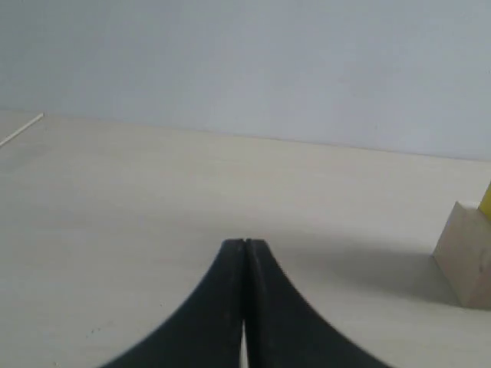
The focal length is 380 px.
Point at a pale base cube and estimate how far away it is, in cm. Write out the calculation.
Pixel: (467, 256)
Edge pixels: (462, 204), (462, 304)
Apparent size = 304 − 204 = 100 px
Physical size ≈ 9.9 cm
Depth = focal length × physical size ÷ apparent size = 380 × 9.9 ÷ 100 = 37.6 cm
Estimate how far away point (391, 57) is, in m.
0.615
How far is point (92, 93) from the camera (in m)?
0.667
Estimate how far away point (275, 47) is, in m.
0.614
